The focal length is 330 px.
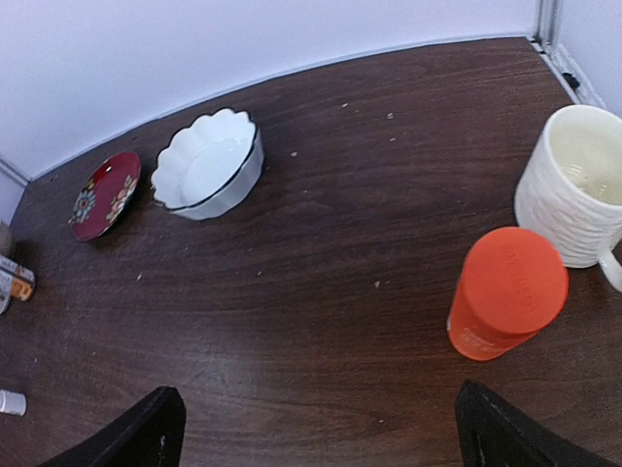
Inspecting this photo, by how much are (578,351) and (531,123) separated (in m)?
0.227

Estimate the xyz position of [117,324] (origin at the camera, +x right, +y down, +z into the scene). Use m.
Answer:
(-0.223, 0.104, 0.329)

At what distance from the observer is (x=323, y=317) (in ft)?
0.858

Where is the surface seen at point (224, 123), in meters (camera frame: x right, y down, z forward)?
(-0.103, -0.130, 0.370)

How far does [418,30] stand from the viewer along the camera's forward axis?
388mm

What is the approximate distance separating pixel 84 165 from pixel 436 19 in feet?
2.152

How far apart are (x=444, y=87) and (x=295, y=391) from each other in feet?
1.142

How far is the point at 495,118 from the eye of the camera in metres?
0.295

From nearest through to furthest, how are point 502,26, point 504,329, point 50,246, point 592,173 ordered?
point 504,329, point 592,173, point 502,26, point 50,246

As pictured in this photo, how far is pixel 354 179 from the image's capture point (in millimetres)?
315

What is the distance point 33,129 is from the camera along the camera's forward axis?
534 mm

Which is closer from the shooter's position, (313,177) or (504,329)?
(504,329)

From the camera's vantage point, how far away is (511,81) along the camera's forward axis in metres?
0.311

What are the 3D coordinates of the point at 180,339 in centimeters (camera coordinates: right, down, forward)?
(-12.6, 10.2, 29.3)

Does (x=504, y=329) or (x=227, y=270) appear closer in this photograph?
(x=504, y=329)

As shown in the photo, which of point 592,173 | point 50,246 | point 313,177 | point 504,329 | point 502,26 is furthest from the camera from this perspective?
point 50,246

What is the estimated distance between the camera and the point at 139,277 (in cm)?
34.9

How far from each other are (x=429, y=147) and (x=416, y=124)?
36 millimetres

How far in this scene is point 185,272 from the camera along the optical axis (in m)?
0.329

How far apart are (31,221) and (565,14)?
101.5 centimetres

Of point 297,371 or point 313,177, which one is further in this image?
point 313,177

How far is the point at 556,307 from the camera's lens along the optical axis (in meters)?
0.115

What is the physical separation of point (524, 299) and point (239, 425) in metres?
0.230
